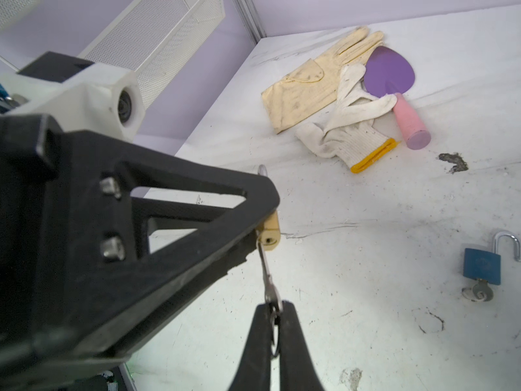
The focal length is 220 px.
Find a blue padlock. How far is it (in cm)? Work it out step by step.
Position in the image: (482, 262)
Edge pixels: (490, 299), (493, 236)
Span in pixels = sqrt((493 - 490)^2 + (299 - 236)^2) = 63 px
True span ≈ 5.5 cm
Depth = focal length * true span / span in pixels = 220 * 5.5 / 63 = 19.2 cm
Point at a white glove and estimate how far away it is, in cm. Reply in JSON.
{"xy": [349, 139], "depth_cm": 32.7}
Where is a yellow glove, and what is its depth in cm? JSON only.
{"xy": [306, 90], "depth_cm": 43.3}
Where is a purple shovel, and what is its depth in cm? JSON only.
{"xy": [390, 76], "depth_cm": 35.0}
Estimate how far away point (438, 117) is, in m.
0.29
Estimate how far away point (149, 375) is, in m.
0.29
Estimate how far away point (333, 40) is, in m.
0.48
